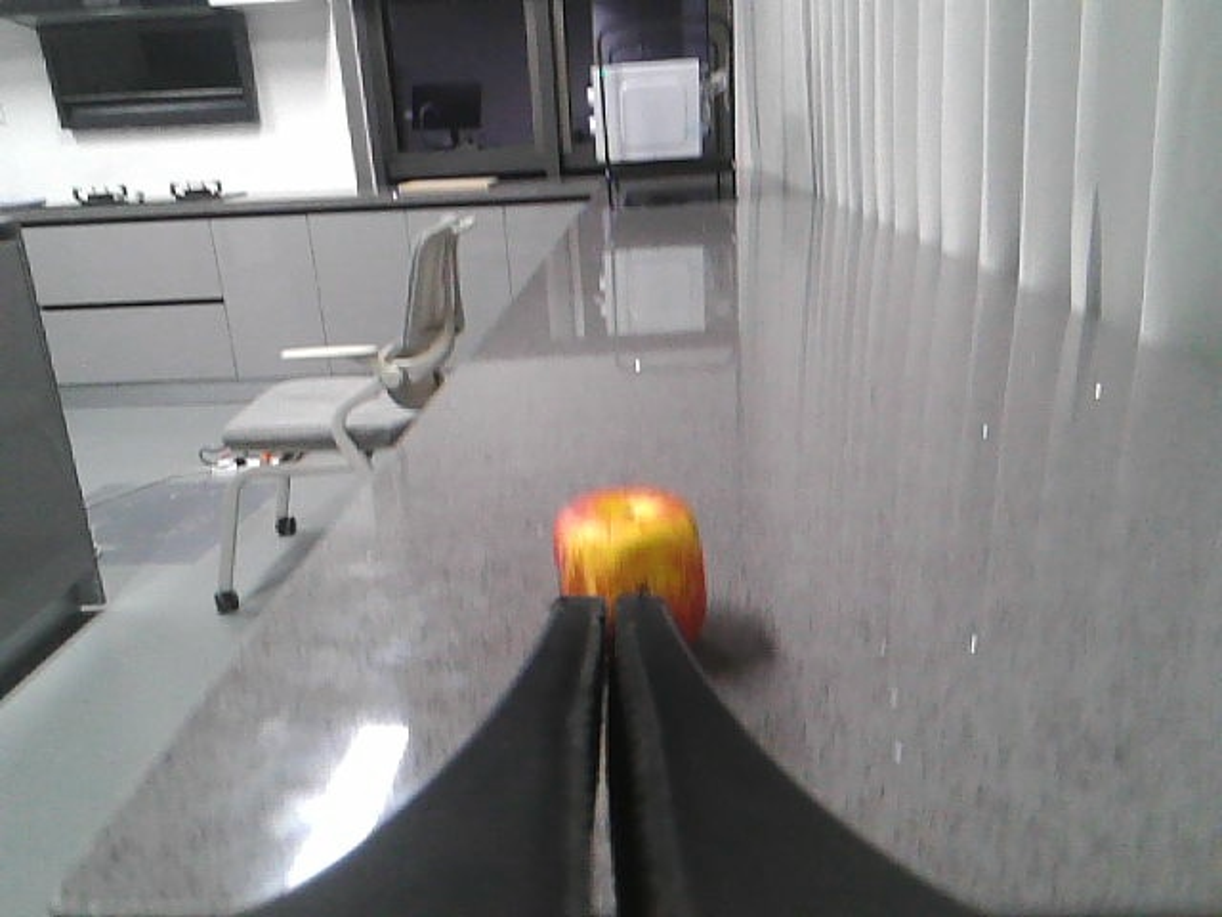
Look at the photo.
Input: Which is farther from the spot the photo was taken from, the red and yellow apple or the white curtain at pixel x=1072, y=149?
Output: The white curtain.
